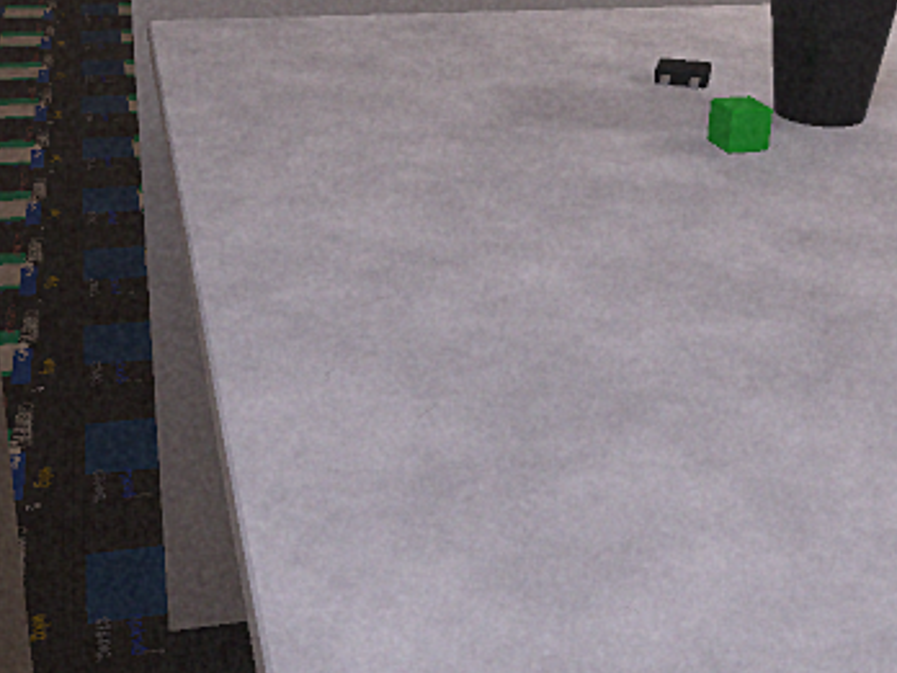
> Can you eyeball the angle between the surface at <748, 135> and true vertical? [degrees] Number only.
0
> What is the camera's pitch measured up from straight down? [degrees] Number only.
64
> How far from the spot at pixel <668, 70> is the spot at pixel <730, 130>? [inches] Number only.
6.3
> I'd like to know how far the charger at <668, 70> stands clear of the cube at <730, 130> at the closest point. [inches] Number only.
3.9
